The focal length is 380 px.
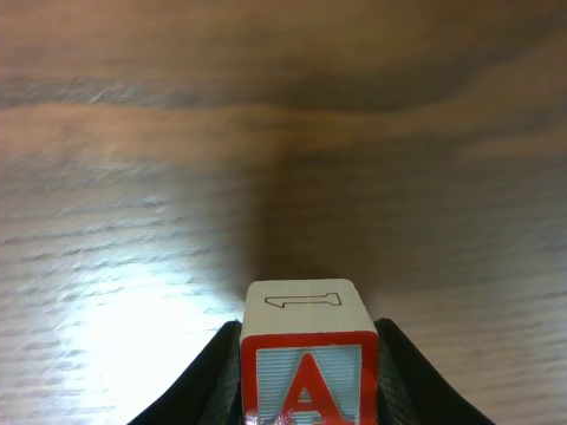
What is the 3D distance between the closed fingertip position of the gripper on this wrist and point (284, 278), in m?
0.022

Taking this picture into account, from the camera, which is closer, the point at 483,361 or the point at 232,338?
the point at 232,338

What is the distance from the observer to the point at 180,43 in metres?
0.097

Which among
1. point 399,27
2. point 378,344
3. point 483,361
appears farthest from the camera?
point 483,361

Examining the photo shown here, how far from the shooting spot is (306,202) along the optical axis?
4.15 inches

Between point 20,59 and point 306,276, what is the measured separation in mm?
92

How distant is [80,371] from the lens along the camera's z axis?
114 mm

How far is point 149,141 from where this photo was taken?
0.333 ft

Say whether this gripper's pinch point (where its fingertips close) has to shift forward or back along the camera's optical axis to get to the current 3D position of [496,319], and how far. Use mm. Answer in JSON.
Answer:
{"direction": "forward", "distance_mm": 19}

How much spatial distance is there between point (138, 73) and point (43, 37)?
0.078 ft

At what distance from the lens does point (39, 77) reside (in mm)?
98

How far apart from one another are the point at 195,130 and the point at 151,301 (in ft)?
0.163

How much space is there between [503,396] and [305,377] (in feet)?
0.277

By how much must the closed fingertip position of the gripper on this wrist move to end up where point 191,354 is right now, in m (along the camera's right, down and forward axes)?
(-0.032, 0.007, 0.019)

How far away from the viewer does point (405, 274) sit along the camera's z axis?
110mm

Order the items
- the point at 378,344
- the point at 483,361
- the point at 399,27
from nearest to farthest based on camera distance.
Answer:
the point at 378,344
the point at 399,27
the point at 483,361

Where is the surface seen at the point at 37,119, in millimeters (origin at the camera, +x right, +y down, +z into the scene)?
(-62, -24, 100)

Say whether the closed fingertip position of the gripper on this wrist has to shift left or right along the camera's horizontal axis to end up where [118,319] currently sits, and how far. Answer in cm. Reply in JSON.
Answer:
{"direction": "left", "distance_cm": 5.2}

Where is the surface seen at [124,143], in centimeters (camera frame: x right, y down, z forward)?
(-4.1, -1.8, 10.1)

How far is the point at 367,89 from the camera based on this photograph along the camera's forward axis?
0.100 m

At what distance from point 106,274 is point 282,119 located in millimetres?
64

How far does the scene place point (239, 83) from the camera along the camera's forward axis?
99mm

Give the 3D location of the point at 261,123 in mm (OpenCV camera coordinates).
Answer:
(-6, -23, 101)

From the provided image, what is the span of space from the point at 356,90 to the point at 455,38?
29mm

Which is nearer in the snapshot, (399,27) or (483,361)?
(399,27)

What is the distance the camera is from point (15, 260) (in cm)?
10.7
